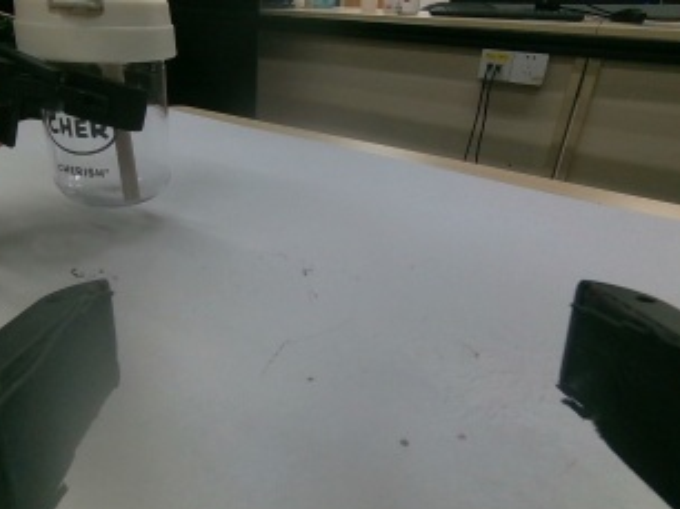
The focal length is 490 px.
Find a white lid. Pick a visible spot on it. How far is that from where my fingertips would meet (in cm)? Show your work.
Where the fingertips would meet: pixel (333, 294), depth ≈ 11.2 cm
White lid: pixel (67, 30), depth ≈ 23.3 cm
Forward = object depth − fingertip depth = 23.3 − 11.2 = 12.1 cm
Right of the fingertips ≈ -11.9 cm
Down from the fingertips ≈ -12.1 cm
Total distance = √(forward² + right² + down²) = √(12.1² + (-11.9)² + (-12.1)²) = 20.8 cm
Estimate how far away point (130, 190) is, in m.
0.289
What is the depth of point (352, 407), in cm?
19.0
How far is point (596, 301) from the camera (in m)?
0.082
